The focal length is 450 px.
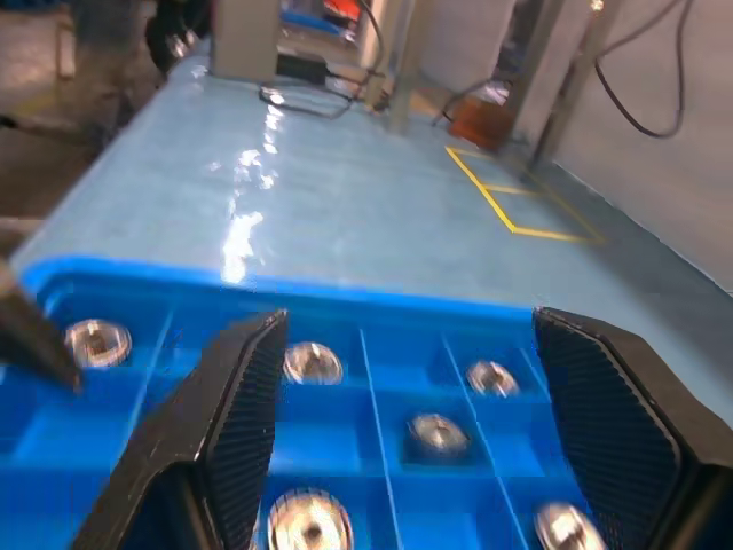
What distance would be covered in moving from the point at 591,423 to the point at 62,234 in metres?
0.40

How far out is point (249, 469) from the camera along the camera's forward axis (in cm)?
7.3

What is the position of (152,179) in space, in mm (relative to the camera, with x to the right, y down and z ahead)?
(-214, -98, 467)

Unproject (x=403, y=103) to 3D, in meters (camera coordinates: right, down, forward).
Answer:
(0.080, -0.306, 0.811)

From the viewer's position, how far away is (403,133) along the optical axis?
0.83 meters

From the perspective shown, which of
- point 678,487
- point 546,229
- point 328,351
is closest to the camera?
point 678,487

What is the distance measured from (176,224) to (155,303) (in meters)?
0.18

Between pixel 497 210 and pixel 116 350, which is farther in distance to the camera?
pixel 497 210

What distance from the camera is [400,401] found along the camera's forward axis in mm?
247

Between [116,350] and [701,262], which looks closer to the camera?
[116,350]

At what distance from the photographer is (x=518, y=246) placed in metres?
0.54

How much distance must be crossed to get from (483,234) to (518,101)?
0.50 meters

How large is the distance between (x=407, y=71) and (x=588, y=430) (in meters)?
0.80

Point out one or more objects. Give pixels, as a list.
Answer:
- blue tray (218, 299)

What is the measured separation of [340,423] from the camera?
9.85 inches

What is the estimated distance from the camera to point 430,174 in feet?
2.23

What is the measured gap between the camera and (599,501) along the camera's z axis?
7.6 cm

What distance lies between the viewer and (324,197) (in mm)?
524
